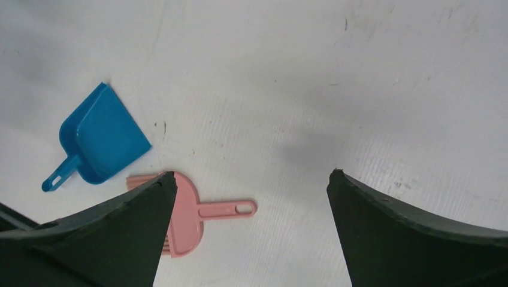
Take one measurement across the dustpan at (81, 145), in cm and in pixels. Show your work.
Real size ≈ 11.6 cm
Edges: (64, 121), (107, 180)
Apparent size = √((107 − 64)² + (180 − 121)²) = 73 px
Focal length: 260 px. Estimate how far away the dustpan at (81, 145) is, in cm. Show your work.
Depth = focal length × real size ÷ apparent size = 260 × 11.6 ÷ 73 = 41.3 cm
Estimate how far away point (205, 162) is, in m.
0.35
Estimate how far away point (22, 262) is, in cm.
5.3
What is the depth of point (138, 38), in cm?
37.0
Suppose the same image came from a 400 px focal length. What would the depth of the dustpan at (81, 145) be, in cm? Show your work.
Depth = focal length × real size ÷ apparent size = 400 × 11.6 ÷ 73 = 63.6 cm
